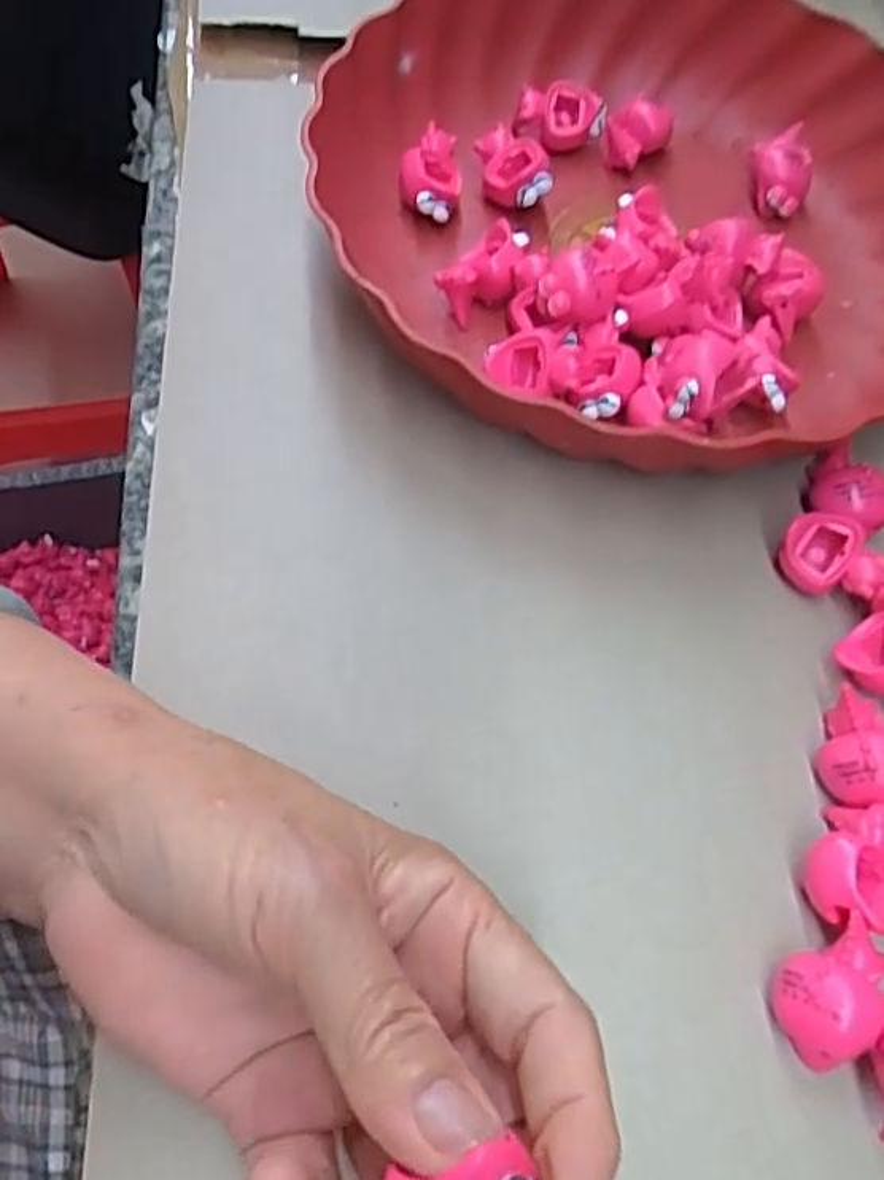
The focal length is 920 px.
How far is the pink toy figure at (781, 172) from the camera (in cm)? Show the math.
Edge pixels: (785, 129), (785, 221)
Actual size ~ 3.8 cm
Apparent size = 221 - 129 = 92 px
Distance = focal length * actual size / apparent size = 920 * 3.8 / 92 = 38.0 cm
